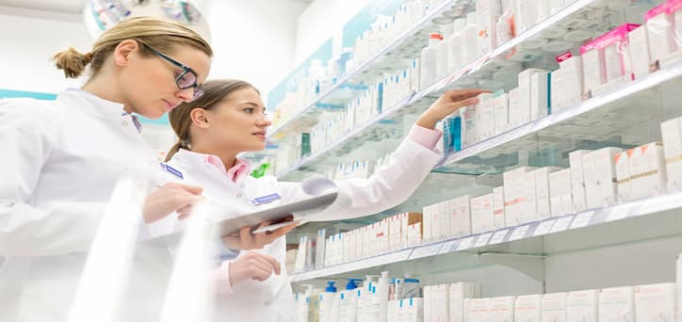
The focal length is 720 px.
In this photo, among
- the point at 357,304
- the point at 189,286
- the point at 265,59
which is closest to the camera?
the point at 189,286

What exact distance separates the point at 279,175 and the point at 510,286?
8.25ft

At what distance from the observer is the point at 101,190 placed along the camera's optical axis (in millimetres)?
1615

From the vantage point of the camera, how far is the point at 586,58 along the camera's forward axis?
2.22 meters

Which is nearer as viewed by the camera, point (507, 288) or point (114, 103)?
point (114, 103)

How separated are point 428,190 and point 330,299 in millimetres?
947

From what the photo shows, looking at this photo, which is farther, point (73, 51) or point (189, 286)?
point (73, 51)

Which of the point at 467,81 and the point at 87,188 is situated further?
the point at 467,81

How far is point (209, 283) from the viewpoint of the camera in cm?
171

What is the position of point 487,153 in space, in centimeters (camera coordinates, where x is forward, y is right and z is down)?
(279, 57, -3)

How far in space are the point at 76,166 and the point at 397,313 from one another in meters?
1.94

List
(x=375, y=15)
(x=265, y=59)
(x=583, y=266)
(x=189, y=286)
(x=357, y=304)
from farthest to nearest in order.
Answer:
(x=265, y=59) > (x=375, y=15) > (x=357, y=304) > (x=583, y=266) > (x=189, y=286)

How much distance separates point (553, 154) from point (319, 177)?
56.7 inches

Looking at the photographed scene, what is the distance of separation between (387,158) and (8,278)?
2350mm

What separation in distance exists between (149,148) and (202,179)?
59 cm

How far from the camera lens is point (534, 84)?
243cm

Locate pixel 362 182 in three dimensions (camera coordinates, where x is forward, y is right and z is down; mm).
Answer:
(2760, 82, 82)

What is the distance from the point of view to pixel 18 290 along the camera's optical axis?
4.94 feet

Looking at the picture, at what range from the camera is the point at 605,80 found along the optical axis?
216cm

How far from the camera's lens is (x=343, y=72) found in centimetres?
462

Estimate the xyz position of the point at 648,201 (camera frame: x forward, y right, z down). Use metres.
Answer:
(1.83, 0.78, 0.10)

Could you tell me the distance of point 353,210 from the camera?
2.70 meters

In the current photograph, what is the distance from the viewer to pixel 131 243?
151cm
